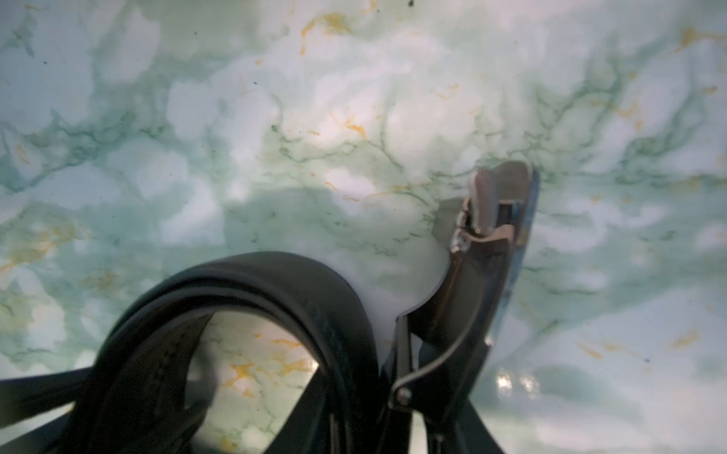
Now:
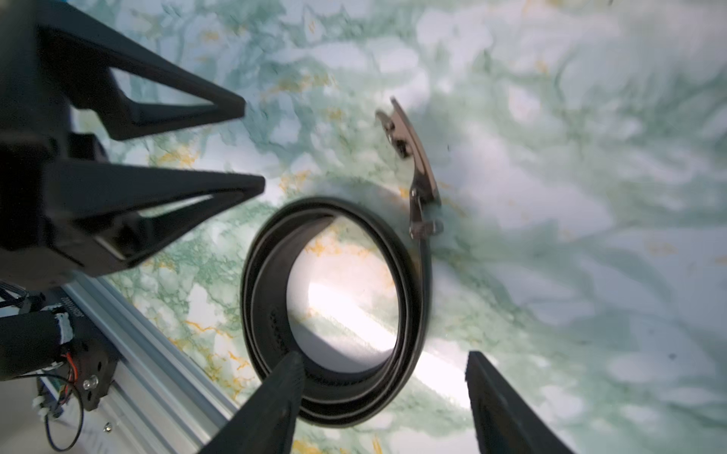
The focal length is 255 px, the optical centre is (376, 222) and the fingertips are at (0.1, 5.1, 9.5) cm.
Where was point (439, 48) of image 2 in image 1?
[210, 140]
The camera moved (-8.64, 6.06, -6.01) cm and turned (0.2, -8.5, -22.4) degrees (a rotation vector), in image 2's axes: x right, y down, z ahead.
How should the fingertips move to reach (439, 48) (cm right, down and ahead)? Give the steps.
In image 1: (210, 140)
Lens distortion: small
Corrected for the turn = (210, 140) rotated by (-0.2, 8.5, 22.4) degrees = (298, 100)
Disparity in x = 298 - 439 = -141 px
Pixels from centre = 298 - 376 = -78 px
Depth = (focal length * move right - pixels from centre * move ahead) / disparity = (255 * (-8.64) - (-78) * (-6.01)) / (-141) = (-2203.2 - 468.78) / (-141) = -2671.98 / (-141) = 19.0 cm
Right of the camera: about 4.7 cm
Down from the camera: about -12.1 cm
Offset = (right, down, depth) - fingertips = (4.7, -12.1, 19.0) - (0.1, 5.1, 9.5) = (4.6, -17.2, 9.5) cm
Between the fingers? no
